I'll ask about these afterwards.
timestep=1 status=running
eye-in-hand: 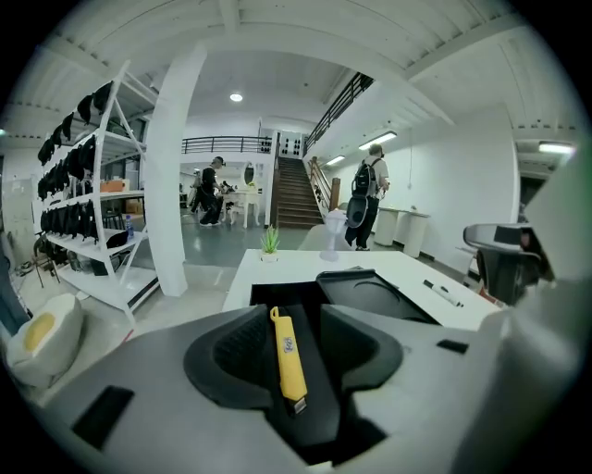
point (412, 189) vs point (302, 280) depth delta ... 1.99m
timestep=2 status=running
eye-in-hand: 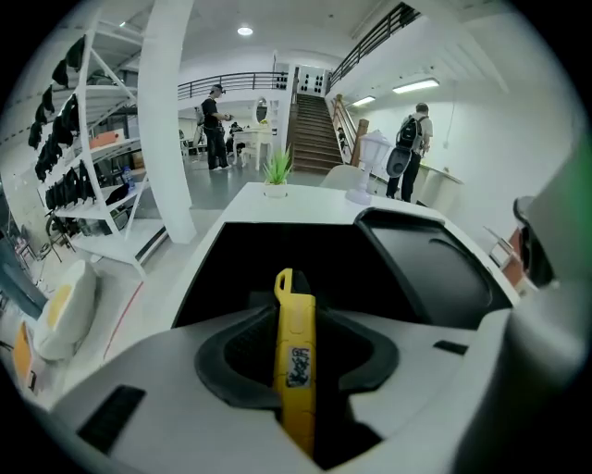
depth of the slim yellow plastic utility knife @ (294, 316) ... 0.09m
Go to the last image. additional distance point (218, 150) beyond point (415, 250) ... 2.30m
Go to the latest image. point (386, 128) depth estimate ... 2.92m
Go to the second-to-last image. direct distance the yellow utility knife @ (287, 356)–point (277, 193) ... 3.06m
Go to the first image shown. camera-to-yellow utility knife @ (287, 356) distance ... 0.15m
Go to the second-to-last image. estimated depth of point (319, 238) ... 1.11m
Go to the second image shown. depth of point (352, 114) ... 4.07m
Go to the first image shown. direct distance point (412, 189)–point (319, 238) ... 2.79m
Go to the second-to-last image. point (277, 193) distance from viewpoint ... 2.97m
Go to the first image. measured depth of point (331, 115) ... 3.45m
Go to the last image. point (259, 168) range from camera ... 2.74m
